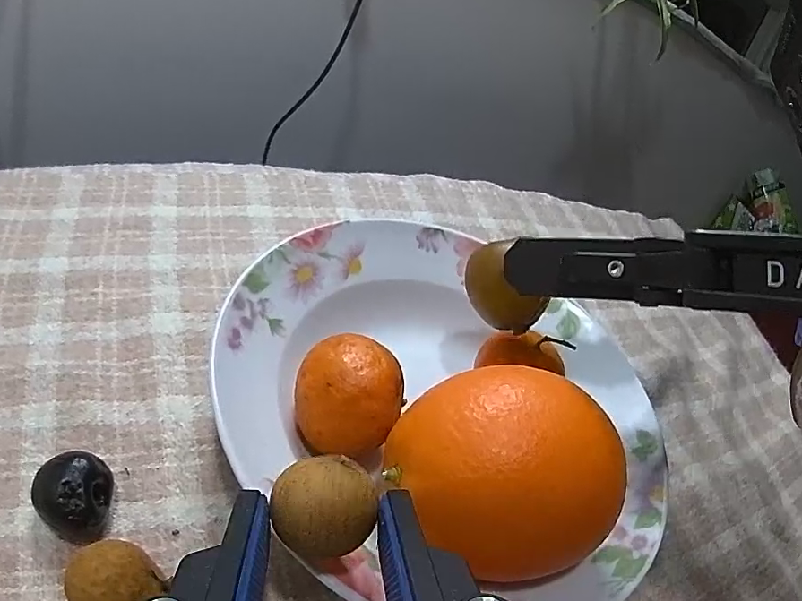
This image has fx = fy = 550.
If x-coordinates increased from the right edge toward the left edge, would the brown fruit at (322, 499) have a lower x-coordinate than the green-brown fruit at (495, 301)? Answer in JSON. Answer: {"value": "no"}
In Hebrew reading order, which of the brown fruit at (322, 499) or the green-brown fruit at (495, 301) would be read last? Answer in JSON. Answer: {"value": "the brown fruit"}
